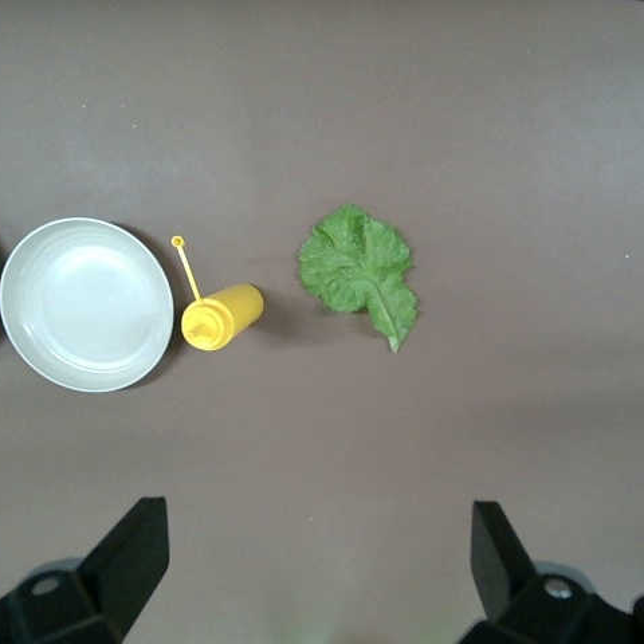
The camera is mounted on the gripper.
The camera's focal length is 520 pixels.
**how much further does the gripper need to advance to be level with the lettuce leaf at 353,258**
16.5 inches.

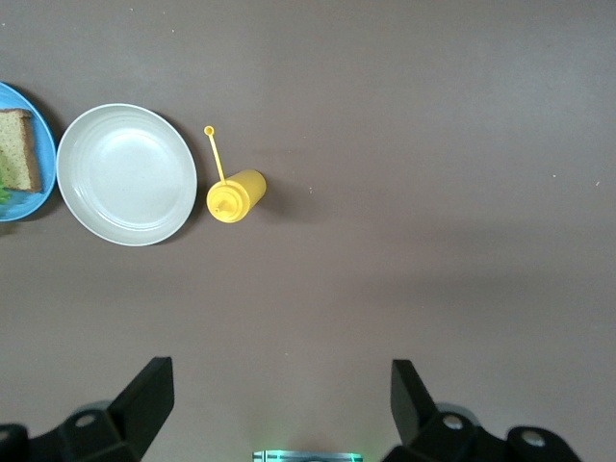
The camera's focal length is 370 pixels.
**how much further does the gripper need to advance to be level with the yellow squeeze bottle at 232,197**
9.5 inches.

